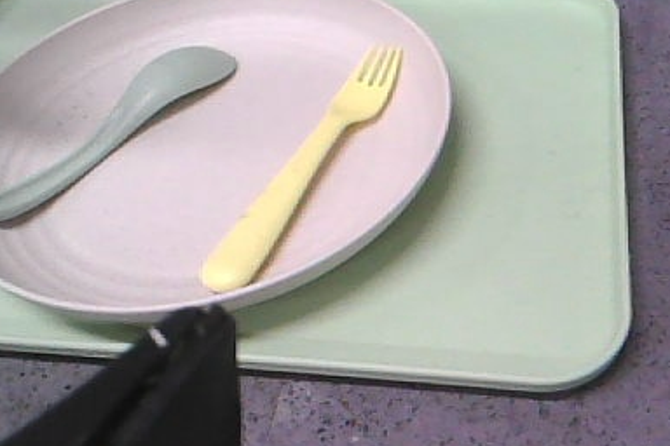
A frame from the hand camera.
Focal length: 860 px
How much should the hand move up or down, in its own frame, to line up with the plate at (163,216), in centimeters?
down by 9.9
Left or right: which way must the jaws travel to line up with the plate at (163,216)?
left
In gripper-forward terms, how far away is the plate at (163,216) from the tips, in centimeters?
24.4
